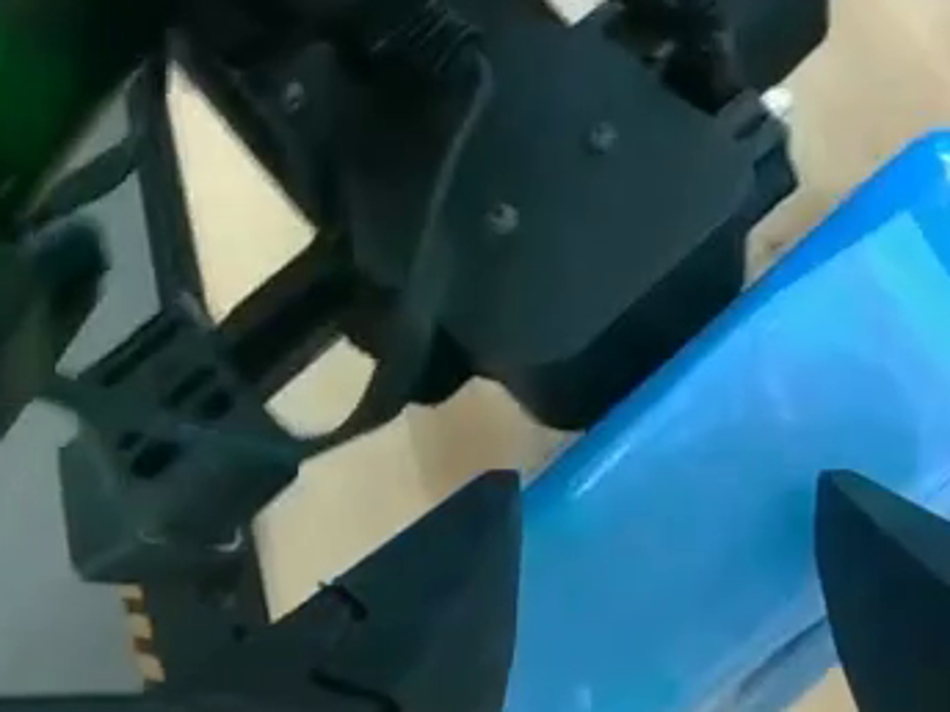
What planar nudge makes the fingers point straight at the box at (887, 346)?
right: 2.7 cm / up: 1.7 cm
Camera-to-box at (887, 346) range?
12.0 cm
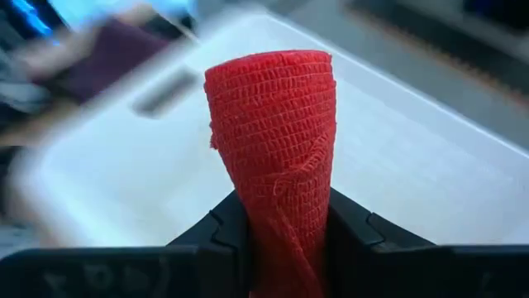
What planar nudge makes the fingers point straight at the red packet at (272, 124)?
left: 0.8 cm / up: 3.7 cm
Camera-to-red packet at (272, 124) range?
7.0 cm
